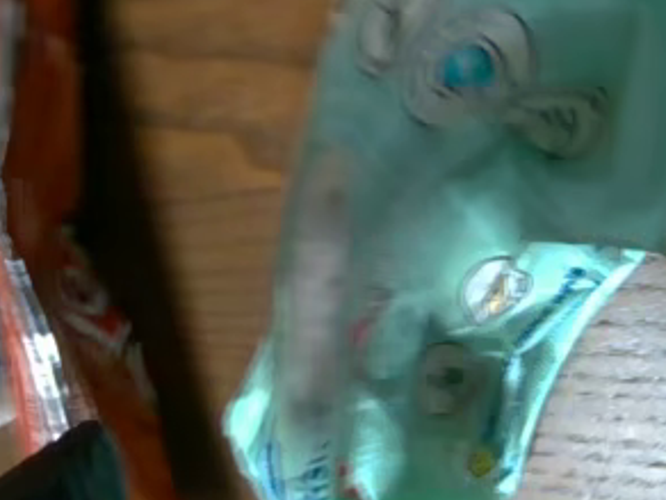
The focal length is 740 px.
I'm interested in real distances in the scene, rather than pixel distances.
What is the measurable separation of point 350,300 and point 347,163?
0.63 inches

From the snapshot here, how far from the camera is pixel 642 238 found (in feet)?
0.247

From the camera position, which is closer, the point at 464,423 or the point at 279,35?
the point at 464,423

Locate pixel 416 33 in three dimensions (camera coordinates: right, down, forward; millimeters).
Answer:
(9, -23, 78)

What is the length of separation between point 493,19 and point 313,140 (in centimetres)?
2.5

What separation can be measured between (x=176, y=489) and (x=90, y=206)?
0.070m

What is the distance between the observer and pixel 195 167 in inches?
6.11

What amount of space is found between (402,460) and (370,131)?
0.156 feet

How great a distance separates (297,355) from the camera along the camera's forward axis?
91 millimetres

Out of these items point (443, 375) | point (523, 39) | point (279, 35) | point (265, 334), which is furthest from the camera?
point (265, 334)

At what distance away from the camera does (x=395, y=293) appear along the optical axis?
8.9 cm

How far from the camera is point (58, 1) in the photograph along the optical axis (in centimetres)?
14.5

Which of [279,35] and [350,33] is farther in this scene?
[279,35]

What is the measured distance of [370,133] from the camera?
3.20 inches

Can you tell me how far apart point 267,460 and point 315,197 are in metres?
0.041

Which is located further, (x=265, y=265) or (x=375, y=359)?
(x=265, y=265)

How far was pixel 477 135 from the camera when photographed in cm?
7.9

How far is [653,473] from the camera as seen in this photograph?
0.120m

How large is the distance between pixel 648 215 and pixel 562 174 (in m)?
0.010

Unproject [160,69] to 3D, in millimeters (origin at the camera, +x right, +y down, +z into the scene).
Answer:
(-34, -37, 153)

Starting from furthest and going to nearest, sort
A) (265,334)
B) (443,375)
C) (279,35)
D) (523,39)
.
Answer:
(265,334), (279,35), (443,375), (523,39)

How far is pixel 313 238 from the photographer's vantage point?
3.37 inches

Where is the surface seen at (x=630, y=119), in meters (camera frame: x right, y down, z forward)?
(0.031, -0.014, 0.074)
